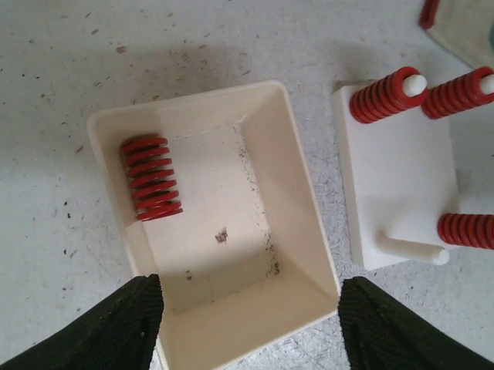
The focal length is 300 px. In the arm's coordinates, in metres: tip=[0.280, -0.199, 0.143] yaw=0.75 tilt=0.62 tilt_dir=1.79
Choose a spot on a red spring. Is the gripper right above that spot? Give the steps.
Red spring: at (153, 194)
Spot straight below the gripper: (193, 247)
Offset right in the picture ≈ -0.030 m
Offset up in the picture ≈ 0.037 m
Picture right, in the arm's axes = (cos(yaw), sin(yaw)) = (cos(0.75), sin(0.75)) = (0.732, 0.682)
Picture up, in the arm's axes = (-sin(yaw), cos(yaw)) = (-0.682, 0.732)
Move = offset right · picture right + offset up · picture up = -0.030 · (0.732, 0.682) + 0.037 · (-0.682, 0.732) = (-0.047, 0.007) m
New position = tip + move = (0.280, -0.199) + (-0.047, 0.007) = (0.233, -0.192) m
Distance to move = √((-0.047)² + 0.007²) = 0.048 m
Lined up (within 0.02 m)? 0.048 ≥ 0.02, so no
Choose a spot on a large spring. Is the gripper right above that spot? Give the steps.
Large spring: at (468, 230)
Spot straight below the gripper: (193, 247)
Offset right in the picture ≈ 0.227 m
Offset up in the picture ≈ 0.009 m
Picture right, in the arm's axes = (cos(yaw), sin(yaw)) = (cos(0.75), sin(0.75)) = (0.732, 0.682)
Picture up, in the arm's axes = (-sin(yaw), cos(yaw)) = (-0.682, 0.732)
Move = offset right · picture right + offset up · picture up = 0.227 · (0.732, 0.682) + 0.009 · (-0.682, 0.732) = (0.160, 0.161) m
New position = tip + move = (0.280, -0.199) + (0.160, 0.161) = (0.440, -0.038) m
Distance to move = √(0.160² + 0.161²) = 0.227 m
Lined up (within 0.02 m)? 0.227 ≥ 0.02, so no
